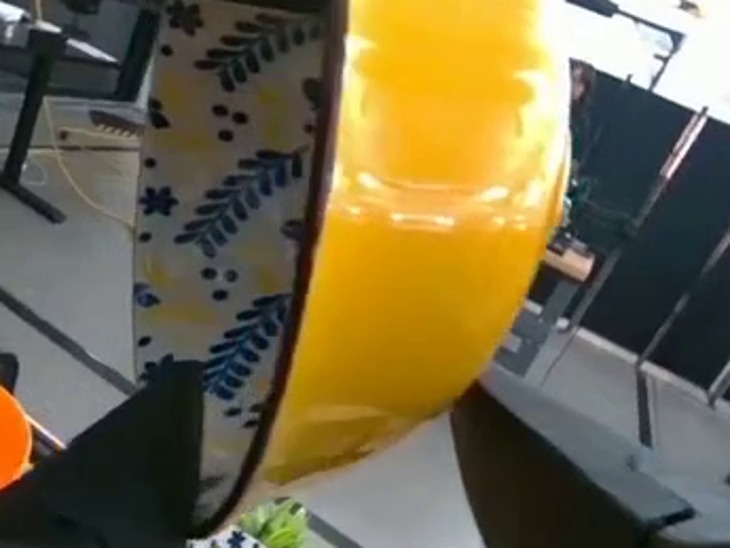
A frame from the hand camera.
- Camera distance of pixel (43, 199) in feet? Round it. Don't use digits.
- ten feet
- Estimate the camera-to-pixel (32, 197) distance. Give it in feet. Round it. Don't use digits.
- ten feet
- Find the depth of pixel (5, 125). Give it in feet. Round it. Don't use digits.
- eleven feet
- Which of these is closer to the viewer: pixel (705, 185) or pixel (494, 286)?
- pixel (494, 286)
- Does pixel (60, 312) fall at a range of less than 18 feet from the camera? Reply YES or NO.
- YES
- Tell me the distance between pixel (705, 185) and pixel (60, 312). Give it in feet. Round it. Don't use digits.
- ten feet
